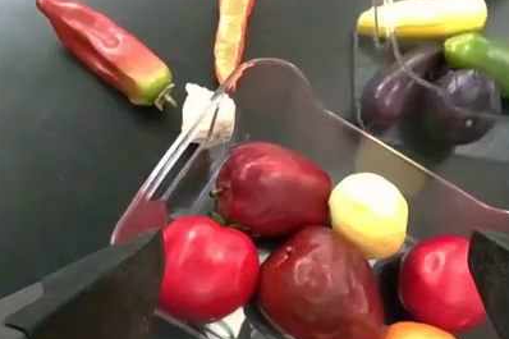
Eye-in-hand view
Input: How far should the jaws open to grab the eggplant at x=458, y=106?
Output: The eggplant at x=458, y=106: about 70 mm.
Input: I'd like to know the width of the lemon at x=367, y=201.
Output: Something like 60 mm.
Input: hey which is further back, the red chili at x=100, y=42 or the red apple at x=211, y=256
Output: The red chili is more distant.
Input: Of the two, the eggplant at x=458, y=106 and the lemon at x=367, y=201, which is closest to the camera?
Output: Should be the lemon.
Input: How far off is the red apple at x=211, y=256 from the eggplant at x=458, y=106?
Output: approx 246 mm
